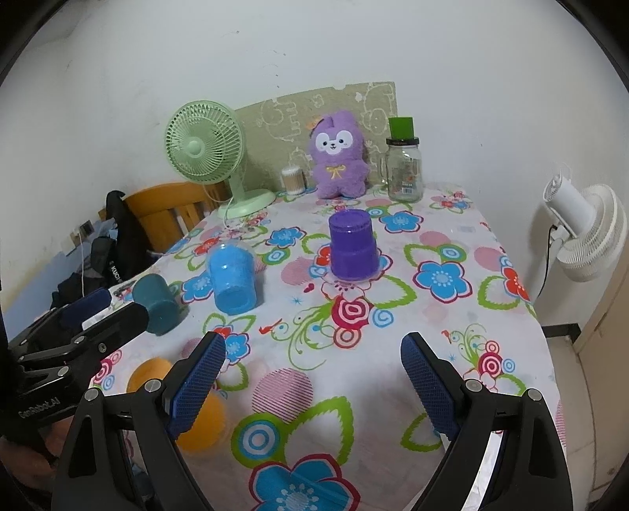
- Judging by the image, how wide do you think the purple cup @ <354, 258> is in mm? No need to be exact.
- 57 millimeters.
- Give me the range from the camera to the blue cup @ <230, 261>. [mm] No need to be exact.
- 299 millimeters.
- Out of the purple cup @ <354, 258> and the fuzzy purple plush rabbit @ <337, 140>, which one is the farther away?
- The fuzzy purple plush rabbit.
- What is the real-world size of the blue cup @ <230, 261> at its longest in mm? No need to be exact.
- 97 millimeters.
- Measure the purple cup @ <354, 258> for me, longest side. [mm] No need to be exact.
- 91 millimeters.
